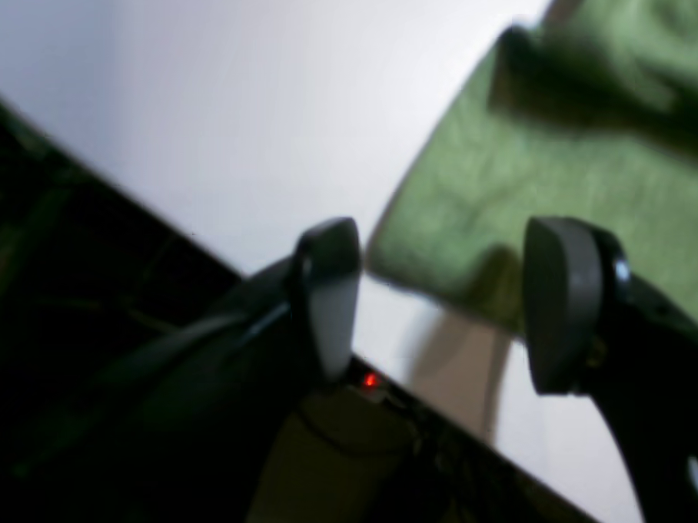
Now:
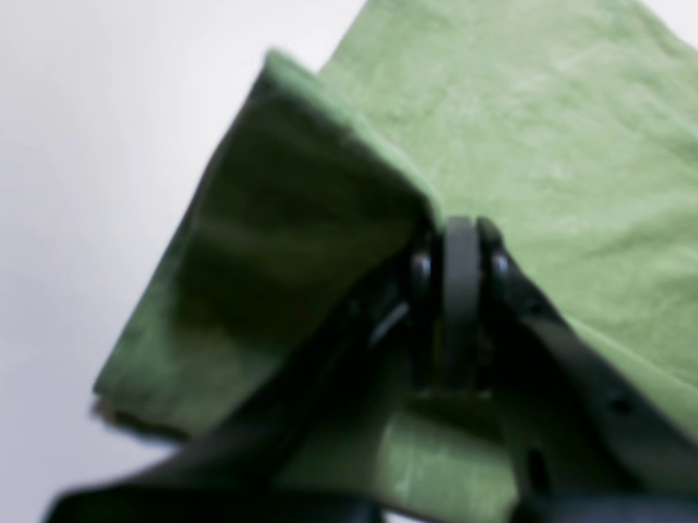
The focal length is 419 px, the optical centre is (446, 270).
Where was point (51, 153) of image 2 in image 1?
out of view
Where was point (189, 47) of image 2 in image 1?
out of view
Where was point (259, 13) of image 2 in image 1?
out of view
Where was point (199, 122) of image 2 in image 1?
out of view
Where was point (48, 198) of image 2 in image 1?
out of view
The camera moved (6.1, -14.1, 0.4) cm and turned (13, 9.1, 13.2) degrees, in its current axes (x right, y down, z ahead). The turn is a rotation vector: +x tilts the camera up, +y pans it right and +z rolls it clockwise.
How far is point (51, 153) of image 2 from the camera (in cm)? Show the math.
Match in image 1: out of view, so can't triangulate
Depth ~ 16.3 cm
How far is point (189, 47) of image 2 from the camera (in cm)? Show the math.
Match in image 1: out of view, so can't triangulate
Depth ~ 19.1 cm
